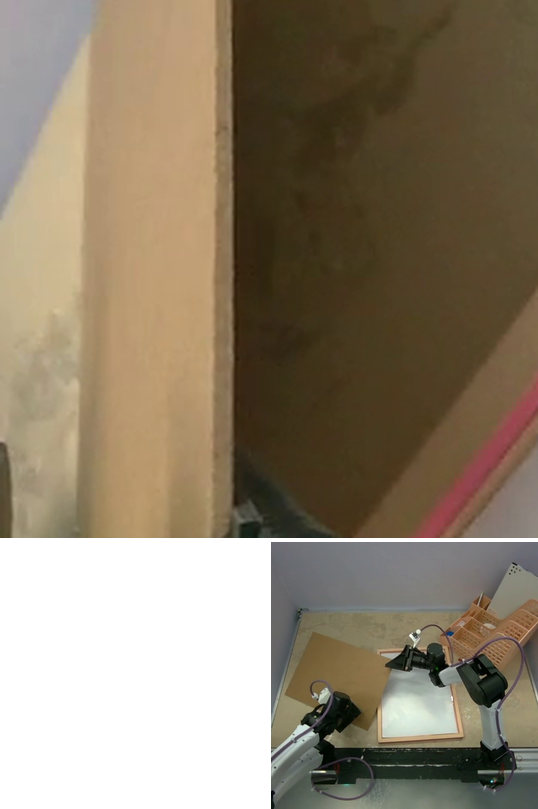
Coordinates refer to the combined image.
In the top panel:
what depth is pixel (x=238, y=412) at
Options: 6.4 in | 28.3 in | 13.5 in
13.5 in
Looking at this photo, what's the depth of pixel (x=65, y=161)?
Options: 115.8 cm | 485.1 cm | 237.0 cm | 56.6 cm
56.6 cm
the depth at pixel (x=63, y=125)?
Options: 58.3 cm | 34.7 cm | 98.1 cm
58.3 cm
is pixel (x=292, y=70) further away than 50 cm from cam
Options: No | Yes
No
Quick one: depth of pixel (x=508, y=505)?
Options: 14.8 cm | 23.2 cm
23.2 cm
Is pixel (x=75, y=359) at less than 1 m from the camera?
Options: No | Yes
Yes
